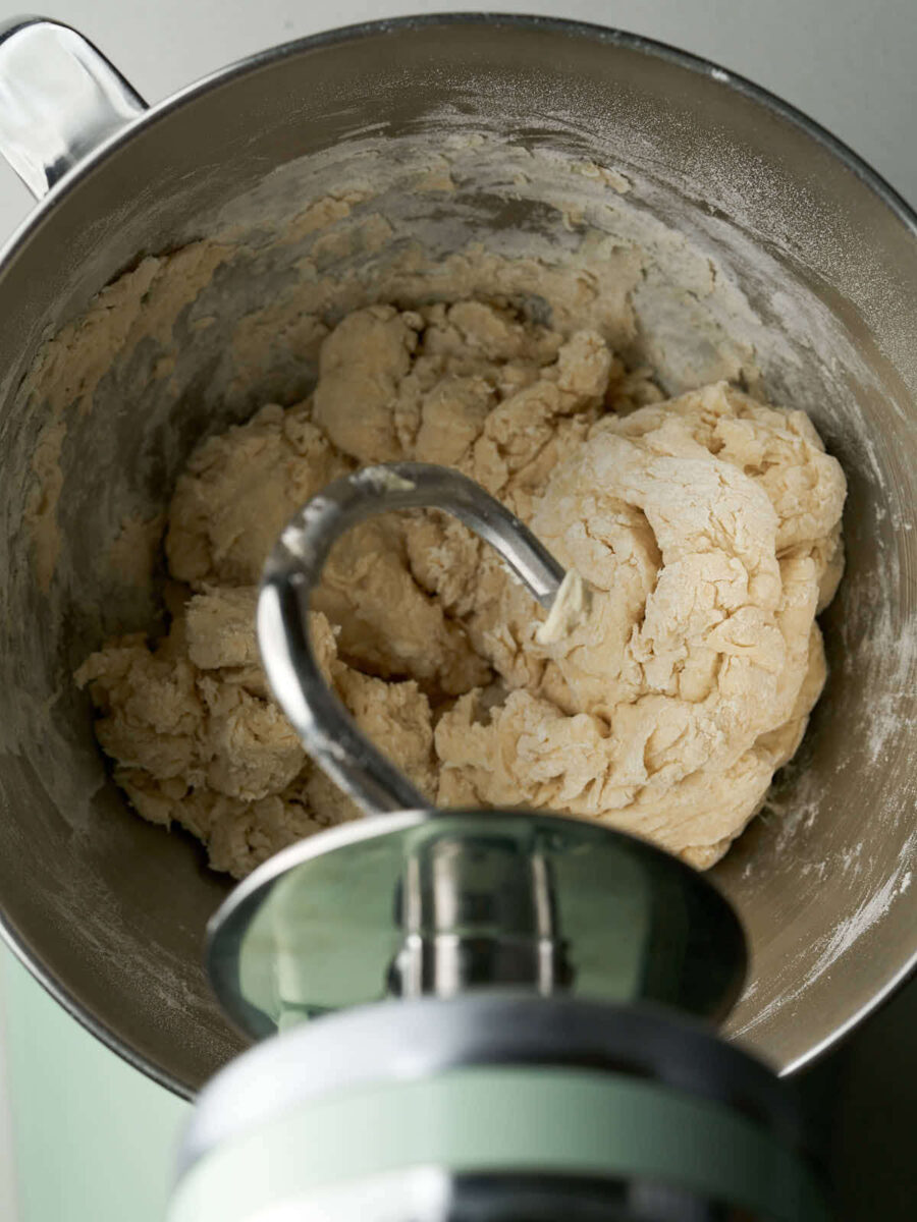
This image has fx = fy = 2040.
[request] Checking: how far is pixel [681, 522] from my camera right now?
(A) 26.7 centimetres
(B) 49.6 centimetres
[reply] B
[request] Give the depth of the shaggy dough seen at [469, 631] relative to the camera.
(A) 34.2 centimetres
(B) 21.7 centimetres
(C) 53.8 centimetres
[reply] C
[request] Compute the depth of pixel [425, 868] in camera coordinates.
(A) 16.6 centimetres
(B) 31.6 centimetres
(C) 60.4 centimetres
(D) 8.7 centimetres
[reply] B
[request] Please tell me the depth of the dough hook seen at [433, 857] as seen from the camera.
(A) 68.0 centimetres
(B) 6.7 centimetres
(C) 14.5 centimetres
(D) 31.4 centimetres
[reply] D
